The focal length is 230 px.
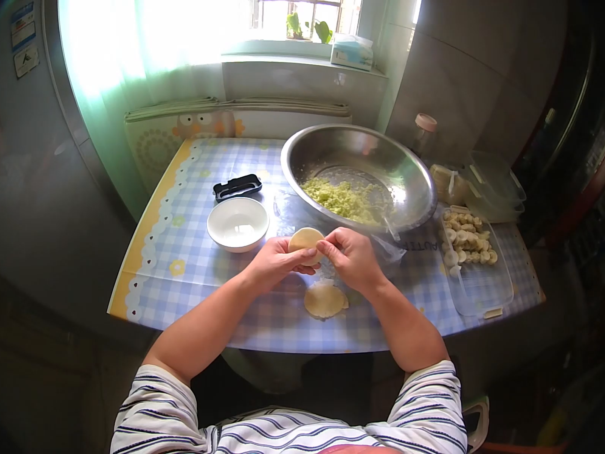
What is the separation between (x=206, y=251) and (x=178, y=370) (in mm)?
235

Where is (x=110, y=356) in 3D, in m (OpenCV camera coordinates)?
(-0.828, 0.582, 0.624)

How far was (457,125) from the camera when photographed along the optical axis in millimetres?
580

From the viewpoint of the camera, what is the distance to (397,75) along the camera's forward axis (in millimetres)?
519

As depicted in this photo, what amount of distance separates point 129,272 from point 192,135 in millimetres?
461

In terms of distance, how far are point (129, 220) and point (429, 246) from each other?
2.939 feet

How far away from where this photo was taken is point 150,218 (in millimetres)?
448

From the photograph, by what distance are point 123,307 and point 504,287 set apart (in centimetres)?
88.9

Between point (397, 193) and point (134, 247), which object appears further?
point (397, 193)

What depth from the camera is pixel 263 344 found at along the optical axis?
1.106ft

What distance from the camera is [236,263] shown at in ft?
1.37

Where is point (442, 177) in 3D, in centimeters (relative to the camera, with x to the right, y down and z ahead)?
(38.8, -13.3, 54.4)

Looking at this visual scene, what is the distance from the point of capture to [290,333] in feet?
1.16

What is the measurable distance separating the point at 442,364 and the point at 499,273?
370 millimetres

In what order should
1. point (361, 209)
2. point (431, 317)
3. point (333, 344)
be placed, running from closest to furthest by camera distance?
point (333, 344), point (431, 317), point (361, 209)

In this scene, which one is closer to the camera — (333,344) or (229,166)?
(333,344)

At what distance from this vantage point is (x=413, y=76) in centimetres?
49.3

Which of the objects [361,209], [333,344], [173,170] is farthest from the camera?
[173,170]

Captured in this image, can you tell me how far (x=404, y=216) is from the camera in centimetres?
50.3

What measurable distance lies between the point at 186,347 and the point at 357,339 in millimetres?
271

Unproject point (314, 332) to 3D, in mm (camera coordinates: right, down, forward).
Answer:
(22, 174, 357)

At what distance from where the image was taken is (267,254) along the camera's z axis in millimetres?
344

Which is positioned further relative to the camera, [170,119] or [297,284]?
[170,119]
